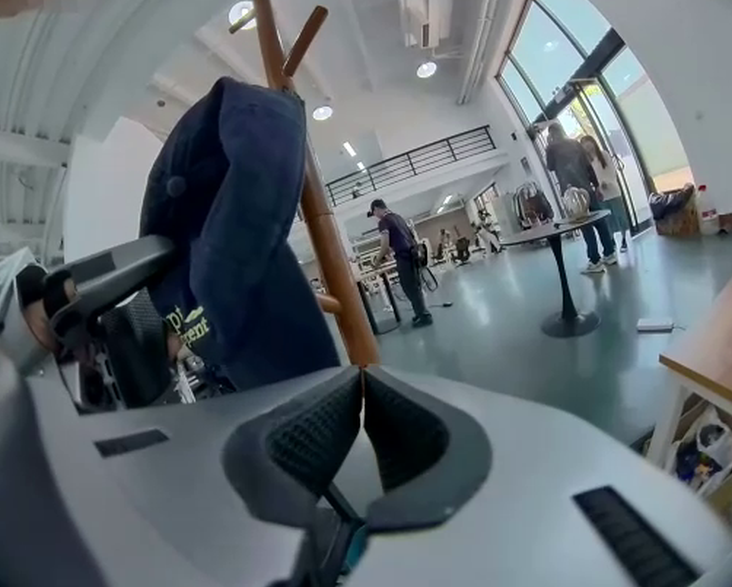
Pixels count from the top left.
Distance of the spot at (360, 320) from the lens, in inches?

Looks like 10.6 in.

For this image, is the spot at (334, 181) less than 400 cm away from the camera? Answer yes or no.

no

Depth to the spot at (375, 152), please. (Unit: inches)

The depth is 204.7 in.

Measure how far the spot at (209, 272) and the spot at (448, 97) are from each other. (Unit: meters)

Estimated: 7.030 m.

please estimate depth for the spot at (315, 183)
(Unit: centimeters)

About 25.3 cm.

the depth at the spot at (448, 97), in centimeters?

I'd say 429.7 cm.

